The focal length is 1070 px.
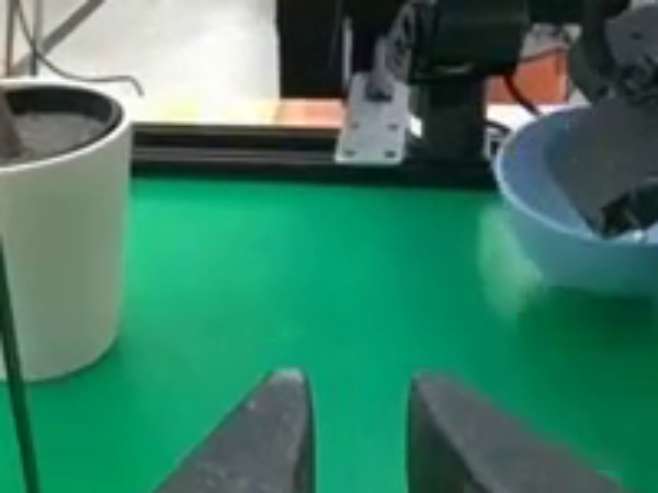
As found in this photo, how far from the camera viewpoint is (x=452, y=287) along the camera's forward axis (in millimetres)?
680

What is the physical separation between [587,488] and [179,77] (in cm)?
338.8

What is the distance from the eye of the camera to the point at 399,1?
3.734 ft

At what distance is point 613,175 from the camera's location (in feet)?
1.650

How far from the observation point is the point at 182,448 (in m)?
0.540

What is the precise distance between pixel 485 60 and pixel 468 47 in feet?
0.074

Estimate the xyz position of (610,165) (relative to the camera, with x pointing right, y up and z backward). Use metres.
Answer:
(0.131, 0.038, -0.508)

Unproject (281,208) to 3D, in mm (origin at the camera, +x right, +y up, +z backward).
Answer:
(-36, 28, -780)

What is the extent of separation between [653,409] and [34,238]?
33.3cm

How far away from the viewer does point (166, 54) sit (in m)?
3.577

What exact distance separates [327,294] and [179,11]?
3.488 m

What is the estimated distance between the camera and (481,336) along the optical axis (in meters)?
0.631

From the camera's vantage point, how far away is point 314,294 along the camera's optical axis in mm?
672

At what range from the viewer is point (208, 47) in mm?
3639

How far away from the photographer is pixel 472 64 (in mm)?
750

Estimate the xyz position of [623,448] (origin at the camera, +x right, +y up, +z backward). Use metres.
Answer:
(0.146, -0.101, -0.544)

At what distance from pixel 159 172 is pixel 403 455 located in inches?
14.86
